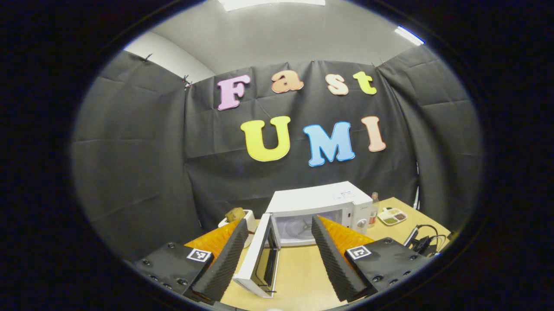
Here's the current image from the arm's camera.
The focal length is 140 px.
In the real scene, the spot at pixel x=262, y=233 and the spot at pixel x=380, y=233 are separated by 604 mm, point to point.
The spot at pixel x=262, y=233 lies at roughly 369 mm from the camera.
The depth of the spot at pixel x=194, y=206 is 874 mm.
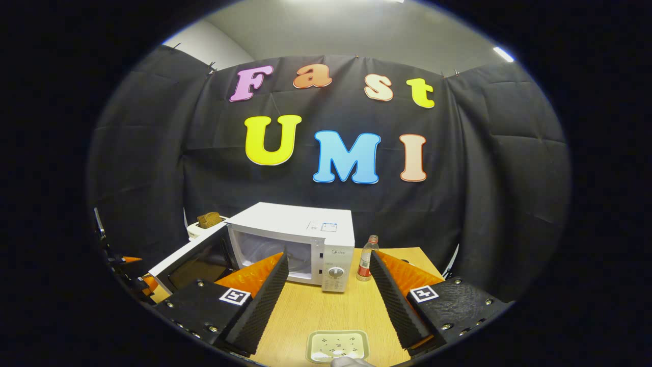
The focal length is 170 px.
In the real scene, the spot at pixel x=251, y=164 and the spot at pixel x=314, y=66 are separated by 779 mm, point to point.
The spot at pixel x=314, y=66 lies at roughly 731 mm from the camera.
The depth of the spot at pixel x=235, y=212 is 845 mm.
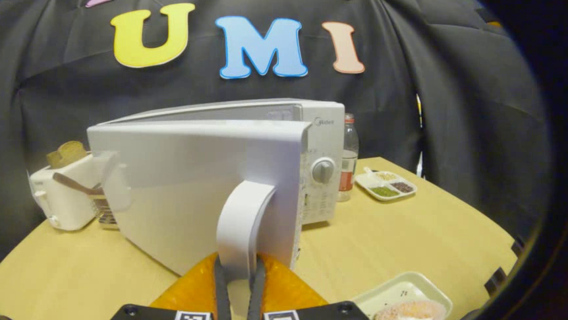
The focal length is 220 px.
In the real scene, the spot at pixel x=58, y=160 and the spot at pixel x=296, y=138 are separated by 570 mm, point to point.
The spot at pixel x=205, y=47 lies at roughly 655 mm from the camera.
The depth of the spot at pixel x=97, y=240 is 294 mm.
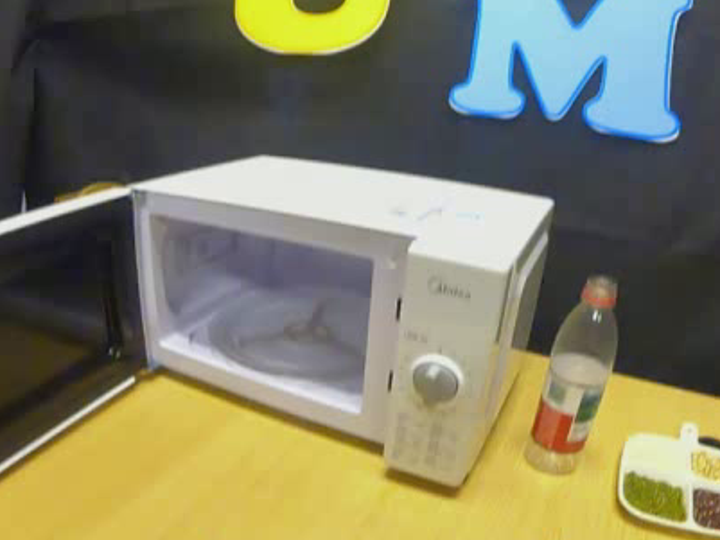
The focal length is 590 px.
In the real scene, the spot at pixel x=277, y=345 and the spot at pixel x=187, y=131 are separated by 569 mm, point to point.
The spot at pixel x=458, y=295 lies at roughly 417 mm from the camera.
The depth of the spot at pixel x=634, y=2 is 695 mm.
